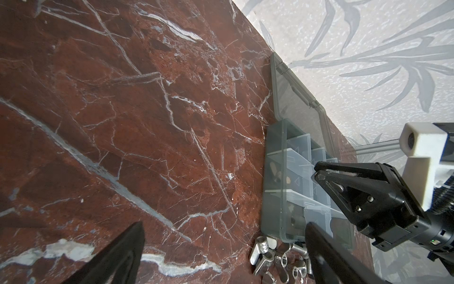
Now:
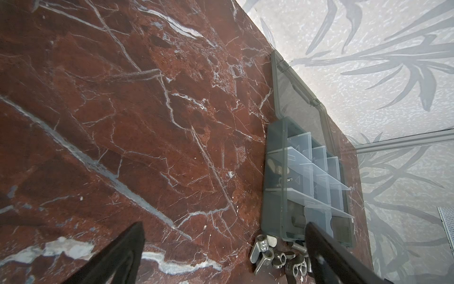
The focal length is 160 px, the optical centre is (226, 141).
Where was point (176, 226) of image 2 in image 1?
[176, 228]
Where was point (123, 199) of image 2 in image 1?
[123, 201]
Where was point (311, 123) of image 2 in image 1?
[311, 124]
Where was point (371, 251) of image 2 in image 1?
[371, 253]
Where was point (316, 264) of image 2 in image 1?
on the gripper
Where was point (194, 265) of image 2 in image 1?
[193, 267]
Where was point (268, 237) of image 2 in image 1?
[268, 239]
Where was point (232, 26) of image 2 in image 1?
[231, 29]
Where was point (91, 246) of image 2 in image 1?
[92, 248]
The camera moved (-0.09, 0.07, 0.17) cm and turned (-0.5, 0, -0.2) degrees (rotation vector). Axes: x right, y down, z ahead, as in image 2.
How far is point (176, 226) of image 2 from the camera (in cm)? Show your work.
Match in image 1: (176, 228)
Lens distortion: small, but non-square pixels can throw off triangulation
Depth ≈ 18.4 cm
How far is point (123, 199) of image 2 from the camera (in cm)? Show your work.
Match in image 1: (123, 201)
Lens distortion: small
Without the rotation = (123, 201) rotated by (0.5, 0, 0.2) degrees = (123, 199)
Shift in x = 123 − 123 = 0 px, too small to triangulate
Depth ≈ 15.8 cm
